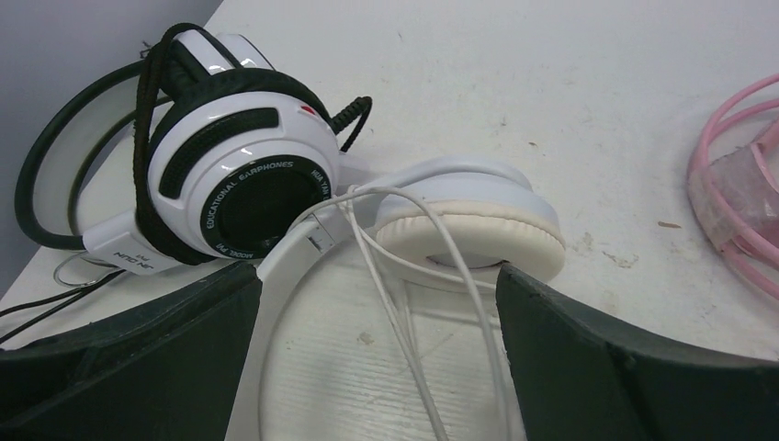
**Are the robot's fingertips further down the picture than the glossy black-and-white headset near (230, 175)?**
Yep.

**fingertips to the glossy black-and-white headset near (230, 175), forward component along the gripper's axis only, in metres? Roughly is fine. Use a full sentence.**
The glossy black-and-white headset near (230, 175) lies ahead of the gripper tips, along the gripper axis, by 0.04 m.

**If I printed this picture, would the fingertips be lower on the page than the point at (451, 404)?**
Nope.

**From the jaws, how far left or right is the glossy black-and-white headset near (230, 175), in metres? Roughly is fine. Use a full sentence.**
To line the gripper up with the glossy black-and-white headset near (230, 175), it needs to move 0.06 m to the left.

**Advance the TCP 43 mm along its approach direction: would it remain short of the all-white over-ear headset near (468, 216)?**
nope

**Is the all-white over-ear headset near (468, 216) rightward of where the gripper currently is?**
yep

